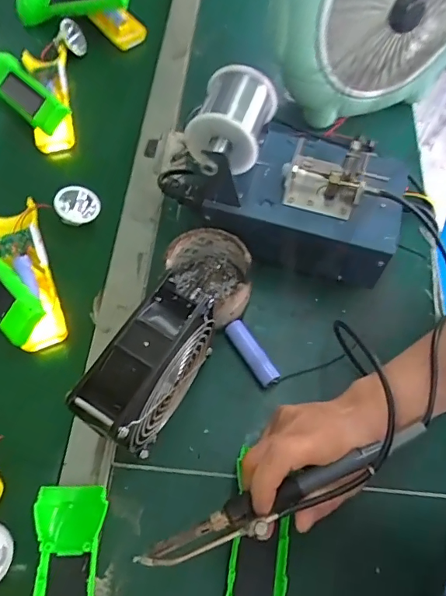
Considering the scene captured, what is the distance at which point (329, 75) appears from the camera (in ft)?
1.624

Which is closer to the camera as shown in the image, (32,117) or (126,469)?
(126,469)

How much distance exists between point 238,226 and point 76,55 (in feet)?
1.232

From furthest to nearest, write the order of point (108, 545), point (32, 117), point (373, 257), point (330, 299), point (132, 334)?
point (32, 117)
point (330, 299)
point (373, 257)
point (108, 545)
point (132, 334)

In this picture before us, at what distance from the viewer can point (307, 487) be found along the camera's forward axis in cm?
30.4

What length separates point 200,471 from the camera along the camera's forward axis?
1.241 ft

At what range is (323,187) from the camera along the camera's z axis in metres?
0.422

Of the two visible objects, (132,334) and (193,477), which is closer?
(132,334)

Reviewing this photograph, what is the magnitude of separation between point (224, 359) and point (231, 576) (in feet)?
0.560

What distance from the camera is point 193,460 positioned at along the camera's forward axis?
1.253ft

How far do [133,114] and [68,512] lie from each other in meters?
0.549

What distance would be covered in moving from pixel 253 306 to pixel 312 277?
6.8 centimetres

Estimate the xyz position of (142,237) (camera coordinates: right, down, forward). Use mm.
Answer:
(-85, -63, 477)

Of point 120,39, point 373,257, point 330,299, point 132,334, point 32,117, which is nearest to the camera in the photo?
point 132,334

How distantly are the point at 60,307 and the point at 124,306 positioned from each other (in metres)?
0.061

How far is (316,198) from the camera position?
420 mm

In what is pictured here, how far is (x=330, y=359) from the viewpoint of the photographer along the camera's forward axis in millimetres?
426

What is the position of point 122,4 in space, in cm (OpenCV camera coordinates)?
(-13.4, -39.1, 60.4)

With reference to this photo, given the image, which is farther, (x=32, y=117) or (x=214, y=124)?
(x=32, y=117)

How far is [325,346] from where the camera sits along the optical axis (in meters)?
0.431

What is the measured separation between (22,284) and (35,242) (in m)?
0.052

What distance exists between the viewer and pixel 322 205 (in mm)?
415

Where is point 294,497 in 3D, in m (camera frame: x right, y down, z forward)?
(0.048, 0.133, 0.302)
